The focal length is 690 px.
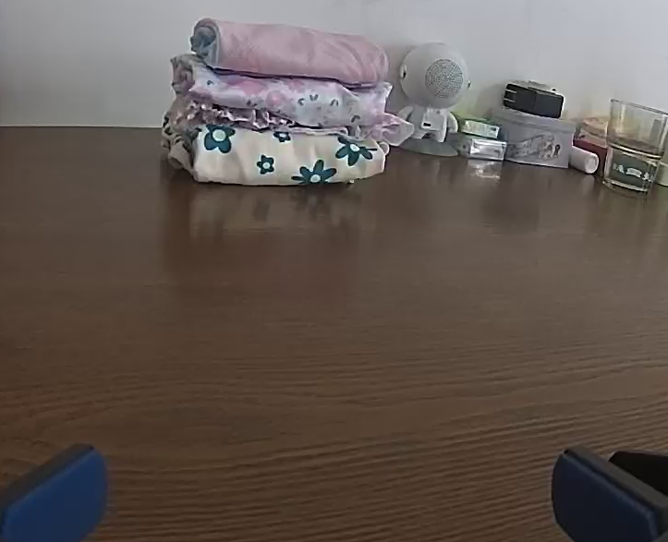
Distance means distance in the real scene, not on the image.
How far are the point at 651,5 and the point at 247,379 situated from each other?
95.3 centimetres

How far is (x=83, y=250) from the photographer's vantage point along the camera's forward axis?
36.7cm

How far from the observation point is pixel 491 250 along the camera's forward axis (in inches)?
18.39

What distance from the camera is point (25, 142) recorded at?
0.608 meters

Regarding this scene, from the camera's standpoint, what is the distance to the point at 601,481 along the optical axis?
0.369 ft

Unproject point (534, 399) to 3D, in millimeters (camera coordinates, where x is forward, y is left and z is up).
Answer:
(279, -85, -54)

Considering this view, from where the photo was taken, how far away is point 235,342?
29.2cm

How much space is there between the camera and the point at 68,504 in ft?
0.363

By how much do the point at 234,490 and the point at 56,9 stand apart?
0.641 m

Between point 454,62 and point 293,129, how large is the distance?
317 millimetres

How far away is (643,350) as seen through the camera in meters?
0.341

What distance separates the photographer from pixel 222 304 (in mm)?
327

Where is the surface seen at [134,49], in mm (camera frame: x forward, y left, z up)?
(712, 220, 246)

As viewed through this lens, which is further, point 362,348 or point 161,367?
point 362,348

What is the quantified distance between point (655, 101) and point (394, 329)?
87.1 cm

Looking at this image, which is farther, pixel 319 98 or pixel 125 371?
pixel 319 98

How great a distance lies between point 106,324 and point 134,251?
9.4 cm

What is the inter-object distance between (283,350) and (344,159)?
29.3 cm

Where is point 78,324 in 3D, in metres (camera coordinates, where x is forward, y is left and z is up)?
(0.284, 0.111, -0.023)

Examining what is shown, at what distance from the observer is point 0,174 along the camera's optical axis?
19.40 inches

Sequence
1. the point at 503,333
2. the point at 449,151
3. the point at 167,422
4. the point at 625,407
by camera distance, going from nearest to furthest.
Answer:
the point at 167,422 → the point at 625,407 → the point at 503,333 → the point at 449,151

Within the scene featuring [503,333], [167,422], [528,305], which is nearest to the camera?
[167,422]
